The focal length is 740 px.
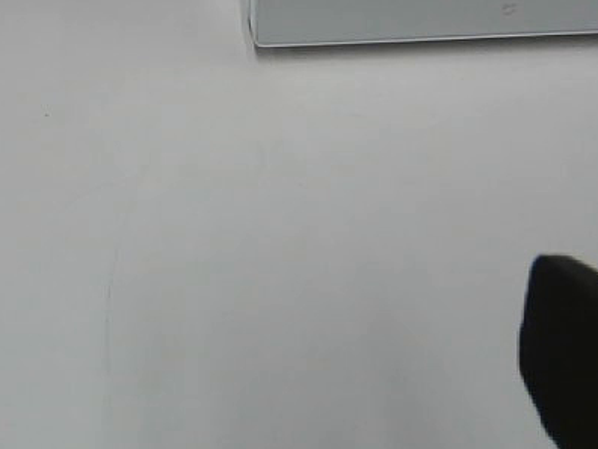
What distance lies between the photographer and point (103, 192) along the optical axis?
45.2cm

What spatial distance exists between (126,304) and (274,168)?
0.424ft

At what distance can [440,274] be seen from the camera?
434mm

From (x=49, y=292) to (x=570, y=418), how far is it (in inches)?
13.51

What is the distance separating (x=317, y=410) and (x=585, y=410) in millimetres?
280

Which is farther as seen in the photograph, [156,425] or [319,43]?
[319,43]

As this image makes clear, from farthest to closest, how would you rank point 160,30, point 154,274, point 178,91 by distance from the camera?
point 160,30 > point 178,91 > point 154,274

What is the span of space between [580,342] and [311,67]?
437 mm

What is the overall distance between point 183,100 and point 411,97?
0.157 meters

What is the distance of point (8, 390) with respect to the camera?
0.376 meters

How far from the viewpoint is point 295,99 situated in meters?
0.510

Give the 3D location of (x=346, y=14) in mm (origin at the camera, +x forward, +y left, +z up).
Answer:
(503, -32, 143)

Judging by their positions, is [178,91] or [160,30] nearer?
[178,91]

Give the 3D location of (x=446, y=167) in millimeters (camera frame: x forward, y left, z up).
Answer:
(481, -93, 37)

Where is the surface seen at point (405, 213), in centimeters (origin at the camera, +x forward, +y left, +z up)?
(45.8, -6.4, 0.7)

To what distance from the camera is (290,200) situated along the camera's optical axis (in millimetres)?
459

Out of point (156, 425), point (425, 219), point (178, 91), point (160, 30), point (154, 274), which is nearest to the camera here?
point (156, 425)

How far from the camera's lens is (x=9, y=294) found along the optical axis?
40.7 centimetres

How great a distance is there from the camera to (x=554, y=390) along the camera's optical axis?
0.394ft

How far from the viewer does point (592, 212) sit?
0.466 m

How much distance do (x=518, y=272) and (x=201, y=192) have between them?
0.190 meters

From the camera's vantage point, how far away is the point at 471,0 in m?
0.511
